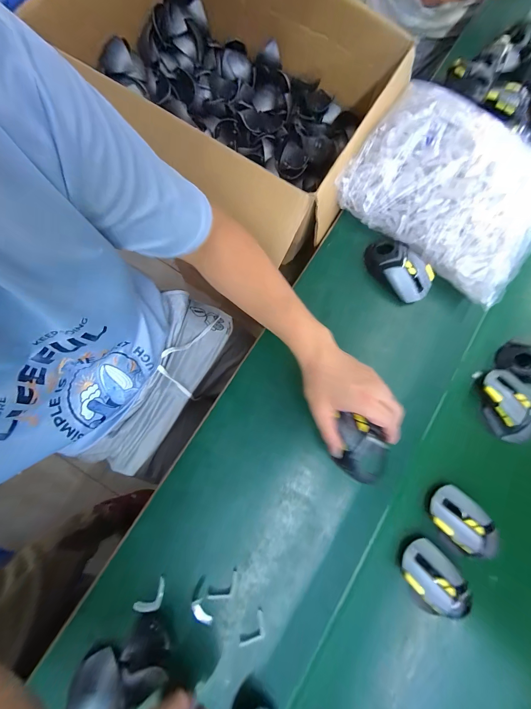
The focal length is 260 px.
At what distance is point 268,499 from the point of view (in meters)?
0.378

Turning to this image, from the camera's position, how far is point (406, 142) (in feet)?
1.319

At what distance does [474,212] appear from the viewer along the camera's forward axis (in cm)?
38.4

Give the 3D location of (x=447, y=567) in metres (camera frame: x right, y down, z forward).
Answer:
(0.254, 0.296, 0.365)

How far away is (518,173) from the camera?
385 millimetres

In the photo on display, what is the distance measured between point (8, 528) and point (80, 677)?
3.068 ft

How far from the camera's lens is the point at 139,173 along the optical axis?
233 mm

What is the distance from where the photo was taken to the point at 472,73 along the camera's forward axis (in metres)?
0.465

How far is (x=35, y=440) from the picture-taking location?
0.965ft

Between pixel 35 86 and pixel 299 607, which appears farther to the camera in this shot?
pixel 299 607

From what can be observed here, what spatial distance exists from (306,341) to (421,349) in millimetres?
229

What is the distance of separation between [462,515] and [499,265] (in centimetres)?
36.8

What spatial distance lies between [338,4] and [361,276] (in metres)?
0.460

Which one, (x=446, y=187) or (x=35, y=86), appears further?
(x=446, y=187)

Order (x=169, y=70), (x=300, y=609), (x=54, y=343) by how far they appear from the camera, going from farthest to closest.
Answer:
(x=169, y=70), (x=300, y=609), (x=54, y=343)

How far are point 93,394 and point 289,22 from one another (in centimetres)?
75.9

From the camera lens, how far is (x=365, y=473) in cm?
32.9

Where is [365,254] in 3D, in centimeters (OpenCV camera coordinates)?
(17.1, -17.1, 44.8)

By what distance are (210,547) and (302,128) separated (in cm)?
79.2

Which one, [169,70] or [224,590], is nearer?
[224,590]

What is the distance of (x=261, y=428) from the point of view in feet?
1.317

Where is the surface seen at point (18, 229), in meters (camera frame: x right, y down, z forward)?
(-0.174, -0.088, 0.185)

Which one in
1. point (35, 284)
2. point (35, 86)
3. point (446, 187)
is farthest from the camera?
point (446, 187)
